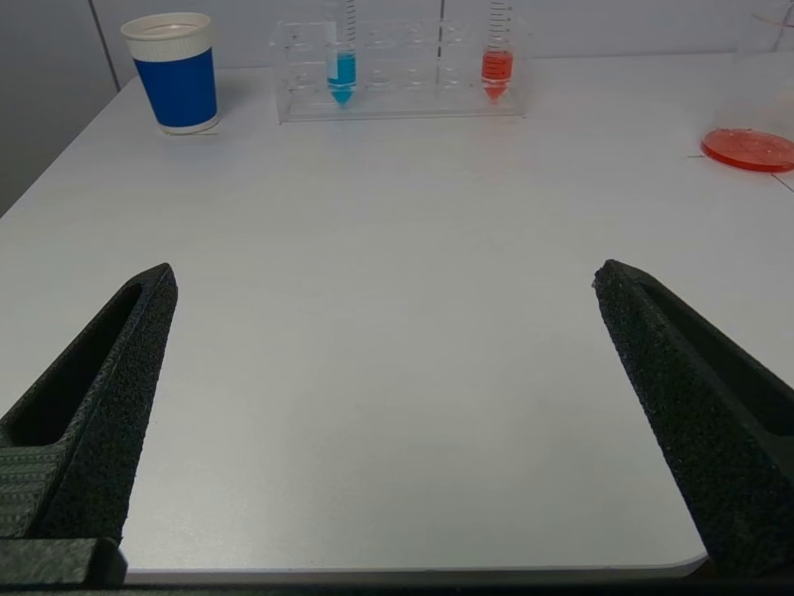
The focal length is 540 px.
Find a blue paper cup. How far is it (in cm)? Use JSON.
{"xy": [169, 38], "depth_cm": 45.4}
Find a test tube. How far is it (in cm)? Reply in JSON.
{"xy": [497, 71], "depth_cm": 50.5}
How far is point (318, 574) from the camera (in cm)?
21.1
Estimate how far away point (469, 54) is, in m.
0.589
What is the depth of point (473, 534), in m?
0.219
